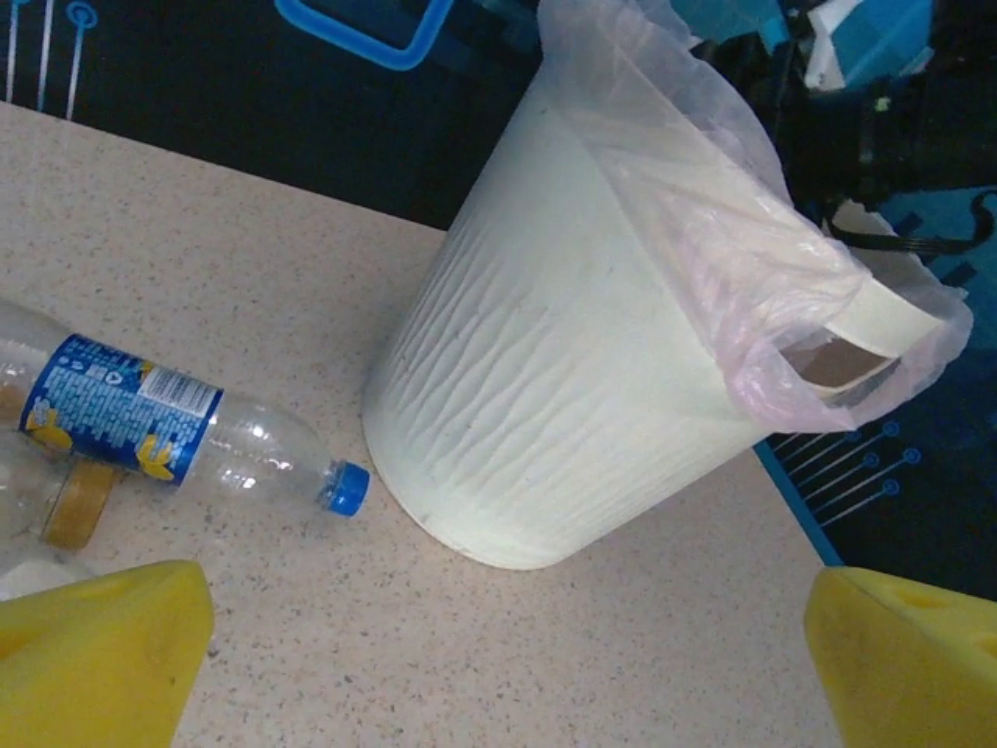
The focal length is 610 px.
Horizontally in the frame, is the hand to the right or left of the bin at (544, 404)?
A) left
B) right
A
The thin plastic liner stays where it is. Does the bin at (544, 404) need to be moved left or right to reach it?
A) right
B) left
A
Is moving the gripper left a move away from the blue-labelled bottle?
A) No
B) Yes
A
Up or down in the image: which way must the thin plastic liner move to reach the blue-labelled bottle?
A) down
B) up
A
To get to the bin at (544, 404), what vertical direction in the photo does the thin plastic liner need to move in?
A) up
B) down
B
